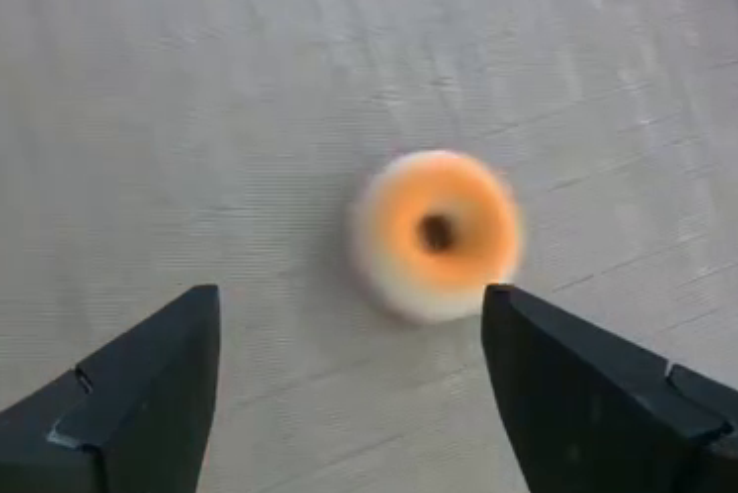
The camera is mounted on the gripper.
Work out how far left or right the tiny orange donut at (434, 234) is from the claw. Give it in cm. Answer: 2.7 cm to the right
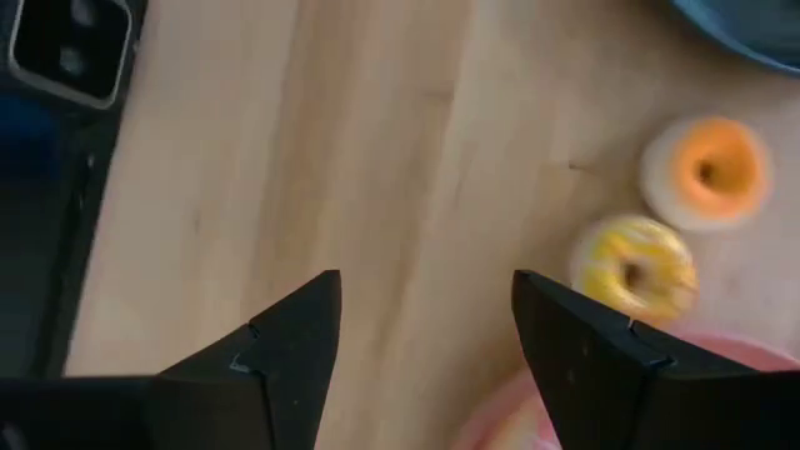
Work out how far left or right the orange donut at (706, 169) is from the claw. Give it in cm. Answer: 11.3 cm to the right
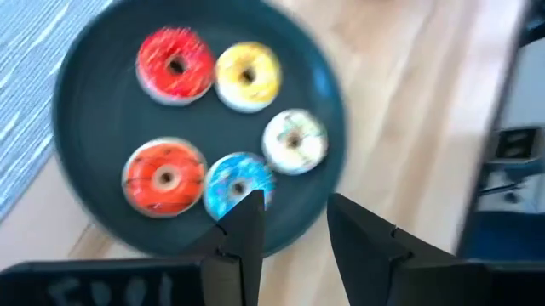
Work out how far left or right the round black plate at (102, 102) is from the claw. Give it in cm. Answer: 12.6 cm to the left
